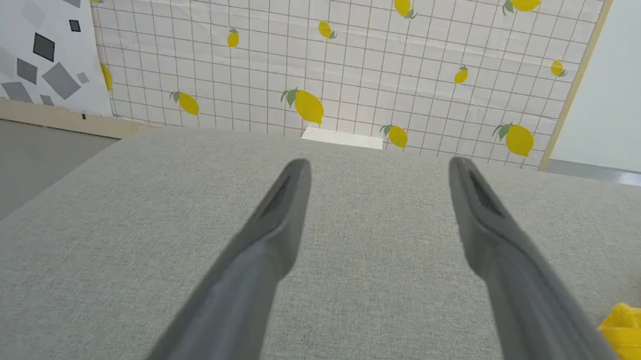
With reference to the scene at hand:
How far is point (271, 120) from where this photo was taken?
3.361ft

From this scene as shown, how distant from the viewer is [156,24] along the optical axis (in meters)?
0.926

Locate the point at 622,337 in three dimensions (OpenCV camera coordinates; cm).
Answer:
(19.7, 10.5, 21.6)

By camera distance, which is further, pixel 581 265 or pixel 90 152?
pixel 90 152

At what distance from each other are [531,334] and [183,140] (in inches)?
18.26

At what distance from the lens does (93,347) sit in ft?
0.764

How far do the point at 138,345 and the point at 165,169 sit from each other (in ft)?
0.680

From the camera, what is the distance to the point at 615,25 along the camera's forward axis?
0.868 metres

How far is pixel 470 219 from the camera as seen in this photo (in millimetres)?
90

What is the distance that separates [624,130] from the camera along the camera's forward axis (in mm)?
1020

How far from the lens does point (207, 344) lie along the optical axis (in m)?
0.064

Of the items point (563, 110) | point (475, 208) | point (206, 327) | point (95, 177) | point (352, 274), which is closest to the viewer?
point (206, 327)

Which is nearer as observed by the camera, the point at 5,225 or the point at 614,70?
the point at 5,225

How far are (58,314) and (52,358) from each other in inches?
1.32

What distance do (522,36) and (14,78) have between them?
1.411 meters

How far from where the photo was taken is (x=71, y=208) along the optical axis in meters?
0.344

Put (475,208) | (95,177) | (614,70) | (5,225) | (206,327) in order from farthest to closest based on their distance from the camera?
(614,70)
(95,177)
(5,225)
(475,208)
(206,327)

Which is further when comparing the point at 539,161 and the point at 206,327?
the point at 539,161

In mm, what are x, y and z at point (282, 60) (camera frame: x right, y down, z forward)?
(-102, -315, 923)

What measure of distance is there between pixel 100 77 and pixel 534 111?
3.919 ft

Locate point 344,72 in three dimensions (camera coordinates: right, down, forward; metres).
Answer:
(0.058, -0.284, 0.910)

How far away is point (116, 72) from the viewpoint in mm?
1021

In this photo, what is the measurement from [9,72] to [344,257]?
126.5 centimetres
